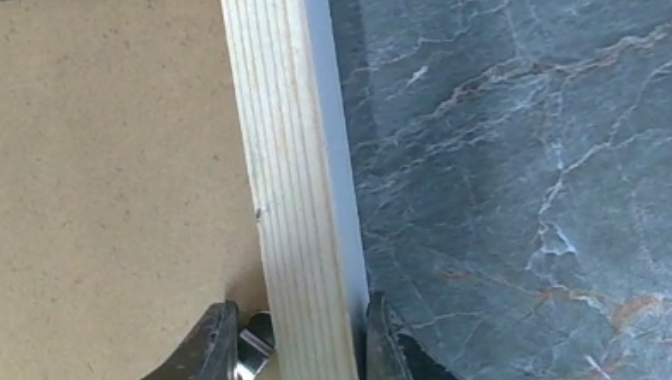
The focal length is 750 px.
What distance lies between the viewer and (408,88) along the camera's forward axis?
14.7 centimetres

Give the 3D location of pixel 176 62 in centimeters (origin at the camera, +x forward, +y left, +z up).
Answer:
(14.5, 3.1, 2.5)

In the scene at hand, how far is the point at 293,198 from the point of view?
134 mm

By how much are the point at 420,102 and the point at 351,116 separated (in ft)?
0.04

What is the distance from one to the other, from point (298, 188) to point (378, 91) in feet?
0.09

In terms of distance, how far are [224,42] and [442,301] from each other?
0.07m

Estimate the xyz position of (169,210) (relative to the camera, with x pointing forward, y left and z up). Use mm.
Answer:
(150, 34, -4)

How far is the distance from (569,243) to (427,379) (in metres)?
0.06

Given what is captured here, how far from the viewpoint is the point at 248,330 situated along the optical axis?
0.15 meters

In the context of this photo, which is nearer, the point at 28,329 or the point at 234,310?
the point at 234,310

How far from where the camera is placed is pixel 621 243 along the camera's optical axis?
0.474ft

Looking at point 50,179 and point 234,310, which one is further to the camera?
point 50,179

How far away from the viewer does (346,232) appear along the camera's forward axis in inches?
5.45

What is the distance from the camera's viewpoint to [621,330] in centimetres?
14.7

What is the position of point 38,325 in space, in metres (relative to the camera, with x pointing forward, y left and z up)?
(0.160, 0.066, -0.030)

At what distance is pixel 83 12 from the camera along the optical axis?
0.482 feet

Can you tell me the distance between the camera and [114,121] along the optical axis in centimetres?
14.9

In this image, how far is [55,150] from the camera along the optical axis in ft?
0.50

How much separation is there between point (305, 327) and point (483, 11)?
0.07m
